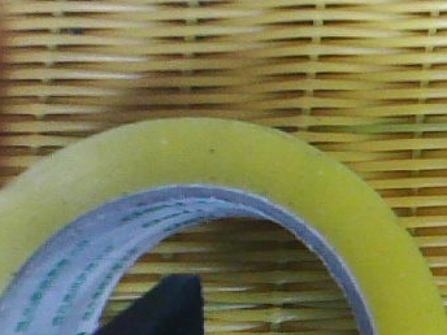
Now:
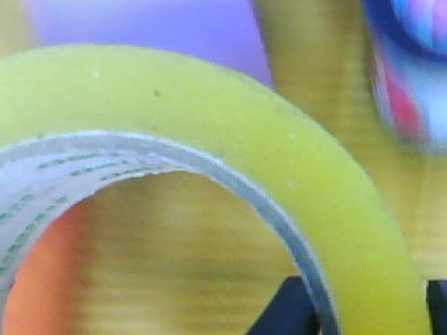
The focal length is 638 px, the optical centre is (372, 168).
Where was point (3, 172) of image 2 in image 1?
moved
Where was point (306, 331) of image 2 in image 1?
on the gripper
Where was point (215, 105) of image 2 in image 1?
moved
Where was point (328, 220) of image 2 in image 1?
moved
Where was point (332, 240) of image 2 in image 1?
moved
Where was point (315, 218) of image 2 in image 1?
moved
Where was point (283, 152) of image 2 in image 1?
moved
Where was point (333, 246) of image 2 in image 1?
moved
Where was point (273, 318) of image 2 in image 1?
on the gripper
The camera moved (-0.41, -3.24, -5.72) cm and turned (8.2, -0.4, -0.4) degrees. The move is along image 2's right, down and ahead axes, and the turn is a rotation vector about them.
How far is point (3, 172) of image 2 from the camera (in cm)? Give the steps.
Match in image 1: it moved, so can't triangulate
Depth ≈ 9.2 cm
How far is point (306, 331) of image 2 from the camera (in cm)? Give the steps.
Match in image 1: it moves with the camera, so can't triangulate
Depth ≈ 8.6 cm
